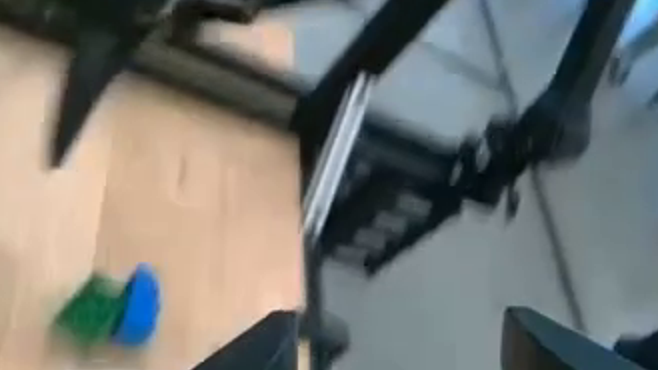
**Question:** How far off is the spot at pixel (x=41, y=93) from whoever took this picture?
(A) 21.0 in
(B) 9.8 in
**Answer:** A

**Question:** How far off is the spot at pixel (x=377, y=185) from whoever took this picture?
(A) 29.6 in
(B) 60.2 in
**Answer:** A

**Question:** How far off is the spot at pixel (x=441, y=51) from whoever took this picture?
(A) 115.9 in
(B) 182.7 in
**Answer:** A

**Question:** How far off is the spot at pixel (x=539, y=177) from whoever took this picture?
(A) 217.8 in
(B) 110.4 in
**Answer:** B

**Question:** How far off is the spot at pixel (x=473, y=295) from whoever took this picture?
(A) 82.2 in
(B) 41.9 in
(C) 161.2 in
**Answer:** A

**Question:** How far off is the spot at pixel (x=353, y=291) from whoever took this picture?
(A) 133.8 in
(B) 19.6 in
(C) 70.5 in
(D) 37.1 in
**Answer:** C

